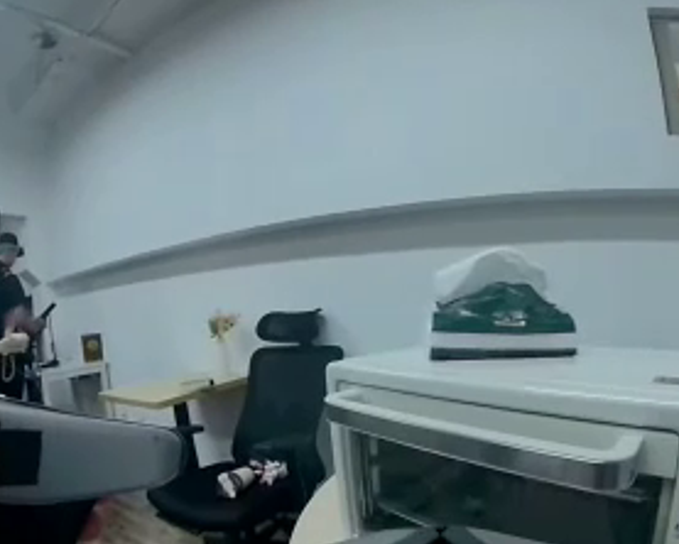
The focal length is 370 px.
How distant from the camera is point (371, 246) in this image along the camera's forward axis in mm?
1643

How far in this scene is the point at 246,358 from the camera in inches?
78.53

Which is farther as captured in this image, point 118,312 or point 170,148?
point 118,312

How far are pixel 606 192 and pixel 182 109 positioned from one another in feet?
7.52

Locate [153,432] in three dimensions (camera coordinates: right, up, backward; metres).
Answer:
(-0.073, -0.056, -0.132)

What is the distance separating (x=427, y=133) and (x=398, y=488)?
1.31m

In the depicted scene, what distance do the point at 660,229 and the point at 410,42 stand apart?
1237 mm

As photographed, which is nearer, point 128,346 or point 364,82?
point 364,82

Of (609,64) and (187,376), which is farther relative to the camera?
(187,376)

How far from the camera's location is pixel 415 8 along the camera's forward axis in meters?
1.49

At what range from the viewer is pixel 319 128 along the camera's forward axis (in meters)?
1.68

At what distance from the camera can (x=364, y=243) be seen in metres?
1.66

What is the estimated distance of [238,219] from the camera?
1.91 meters

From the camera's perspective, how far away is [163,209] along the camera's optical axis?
2.29 meters

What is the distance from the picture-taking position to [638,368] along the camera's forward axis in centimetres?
23.5

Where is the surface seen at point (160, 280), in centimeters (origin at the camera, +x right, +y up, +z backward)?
(-116.4, -2.7, -245.6)

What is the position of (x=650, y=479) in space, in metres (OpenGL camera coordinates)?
(0.195, -0.129, -0.156)

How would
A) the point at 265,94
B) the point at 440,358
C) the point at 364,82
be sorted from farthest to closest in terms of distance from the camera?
the point at 265,94 → the point at 364,82 → the point at 440,358

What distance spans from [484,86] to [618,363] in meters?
1.32

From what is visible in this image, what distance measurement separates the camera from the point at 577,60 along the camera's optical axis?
1116 millimetres

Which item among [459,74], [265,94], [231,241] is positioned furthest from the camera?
[231,241]

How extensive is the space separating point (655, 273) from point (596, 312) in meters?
0.27

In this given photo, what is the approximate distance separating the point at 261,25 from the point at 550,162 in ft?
5.61
